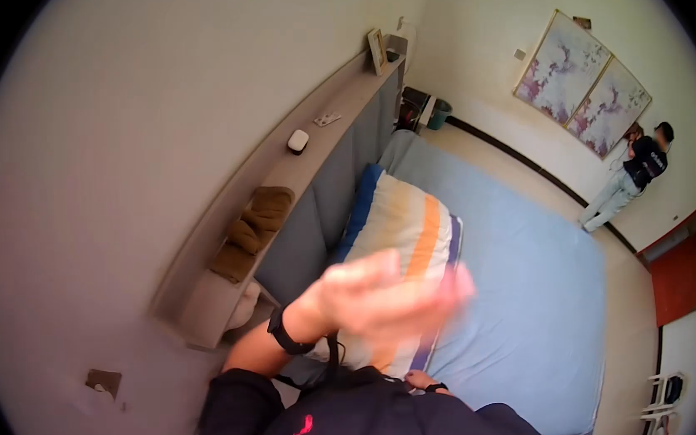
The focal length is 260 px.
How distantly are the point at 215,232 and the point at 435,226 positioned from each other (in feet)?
2.66

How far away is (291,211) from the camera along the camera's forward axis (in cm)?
59.7

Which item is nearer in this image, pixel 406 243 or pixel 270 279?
pixel 270 279

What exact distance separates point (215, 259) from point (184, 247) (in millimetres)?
100

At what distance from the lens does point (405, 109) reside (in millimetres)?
1595

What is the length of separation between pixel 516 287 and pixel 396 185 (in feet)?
2.71

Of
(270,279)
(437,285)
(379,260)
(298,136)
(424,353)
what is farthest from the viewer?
(437,285)

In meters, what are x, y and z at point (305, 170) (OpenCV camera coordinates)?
(-0.111, -0.127, 0.665)

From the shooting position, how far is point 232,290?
475 millimetres

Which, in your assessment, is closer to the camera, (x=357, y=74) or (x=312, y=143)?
(x=312, y=143)

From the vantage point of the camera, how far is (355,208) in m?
1.02

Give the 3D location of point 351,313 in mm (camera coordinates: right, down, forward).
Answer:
(2, 74, 188)

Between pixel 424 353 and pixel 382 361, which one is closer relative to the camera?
pixel 382 361

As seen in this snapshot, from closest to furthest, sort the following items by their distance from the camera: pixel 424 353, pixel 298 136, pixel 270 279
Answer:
pixel 270 279 < pixel 298 136 < pixel 424 353

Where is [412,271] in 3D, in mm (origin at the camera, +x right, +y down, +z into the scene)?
(230, 192, 881)

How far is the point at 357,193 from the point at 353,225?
128mm

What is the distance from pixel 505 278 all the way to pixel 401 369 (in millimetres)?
752

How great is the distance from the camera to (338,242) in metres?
1.03

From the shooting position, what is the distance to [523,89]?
5.202 feet

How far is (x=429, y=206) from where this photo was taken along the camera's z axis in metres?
1.04

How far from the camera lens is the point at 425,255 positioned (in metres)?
0.93

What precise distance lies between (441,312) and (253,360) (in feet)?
2.60

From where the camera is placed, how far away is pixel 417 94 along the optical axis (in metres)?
1.69
